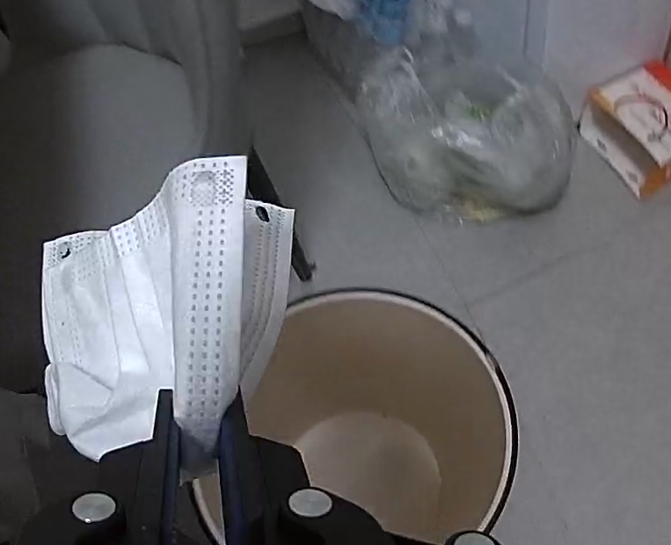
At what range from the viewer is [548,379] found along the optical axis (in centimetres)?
80.4

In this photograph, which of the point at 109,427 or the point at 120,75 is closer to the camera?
the point at 109,427

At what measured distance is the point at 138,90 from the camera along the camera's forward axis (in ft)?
1.873

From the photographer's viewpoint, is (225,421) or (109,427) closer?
(225,421)

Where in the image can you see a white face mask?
[164,312]

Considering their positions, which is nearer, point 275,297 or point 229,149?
point 275,297

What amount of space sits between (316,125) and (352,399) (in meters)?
0.693

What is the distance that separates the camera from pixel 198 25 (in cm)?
40.4

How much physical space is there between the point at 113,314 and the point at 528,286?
2.773ft

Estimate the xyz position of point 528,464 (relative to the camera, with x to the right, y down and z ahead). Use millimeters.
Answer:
(302, 279, 742)

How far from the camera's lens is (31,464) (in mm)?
810

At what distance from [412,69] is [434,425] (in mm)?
549

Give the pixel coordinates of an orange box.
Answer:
(653,127)

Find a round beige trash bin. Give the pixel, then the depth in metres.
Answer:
[376, 416], 0.604 metres

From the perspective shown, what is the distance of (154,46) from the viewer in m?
0.600

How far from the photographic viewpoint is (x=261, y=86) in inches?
47.11

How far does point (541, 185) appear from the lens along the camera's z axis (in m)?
0.823

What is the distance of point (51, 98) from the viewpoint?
0.588 metres

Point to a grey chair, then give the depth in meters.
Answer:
(105, 30), 0.622 meters

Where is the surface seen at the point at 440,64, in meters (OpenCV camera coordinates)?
(0.198, -0.355, 0.893)

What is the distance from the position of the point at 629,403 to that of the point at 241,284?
85.2 centimetres
